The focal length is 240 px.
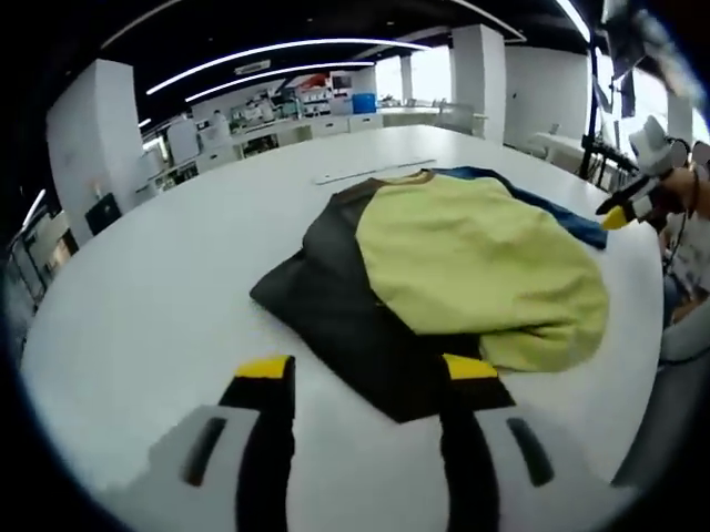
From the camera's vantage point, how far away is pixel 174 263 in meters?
0.273

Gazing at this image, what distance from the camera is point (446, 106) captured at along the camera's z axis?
2340 mm

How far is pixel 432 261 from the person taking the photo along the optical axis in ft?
0.739

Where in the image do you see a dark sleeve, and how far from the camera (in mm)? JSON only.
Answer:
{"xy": [333, 316], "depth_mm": 181}

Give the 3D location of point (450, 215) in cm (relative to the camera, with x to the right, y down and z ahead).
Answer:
(11.3, -6.0, 28.6)

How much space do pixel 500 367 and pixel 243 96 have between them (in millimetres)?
6551

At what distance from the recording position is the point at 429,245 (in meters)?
0.245

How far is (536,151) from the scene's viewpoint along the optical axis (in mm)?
2137

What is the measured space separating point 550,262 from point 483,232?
0.093 meters

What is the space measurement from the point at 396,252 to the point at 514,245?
0.125 m

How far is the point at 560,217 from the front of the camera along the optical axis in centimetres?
27.6

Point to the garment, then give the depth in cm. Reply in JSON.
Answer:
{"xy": [444, 277], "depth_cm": 20.5}

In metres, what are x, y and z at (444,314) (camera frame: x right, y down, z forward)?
(0.063, 0.041, 0.173)

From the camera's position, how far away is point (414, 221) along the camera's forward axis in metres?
0.285

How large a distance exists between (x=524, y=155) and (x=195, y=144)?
2.451m

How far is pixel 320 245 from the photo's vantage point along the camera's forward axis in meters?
0.253

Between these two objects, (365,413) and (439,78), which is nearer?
(365,413)

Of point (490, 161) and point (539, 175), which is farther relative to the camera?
point (490, 161)

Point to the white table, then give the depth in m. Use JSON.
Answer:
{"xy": [166, 288], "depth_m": 0.229}

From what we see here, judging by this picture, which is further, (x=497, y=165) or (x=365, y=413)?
(x=497, y=165)
